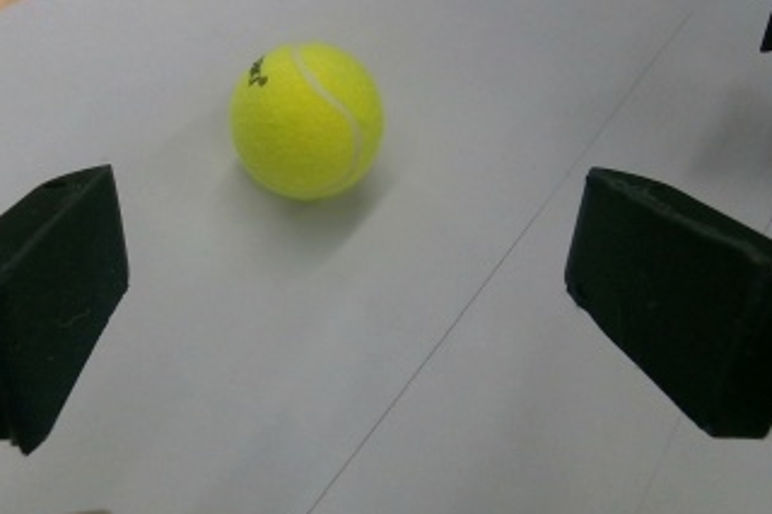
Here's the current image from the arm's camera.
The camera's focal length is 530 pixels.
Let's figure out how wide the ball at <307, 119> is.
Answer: ~6.3 centimeters.
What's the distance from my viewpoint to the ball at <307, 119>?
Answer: ~19.8 centimeters.
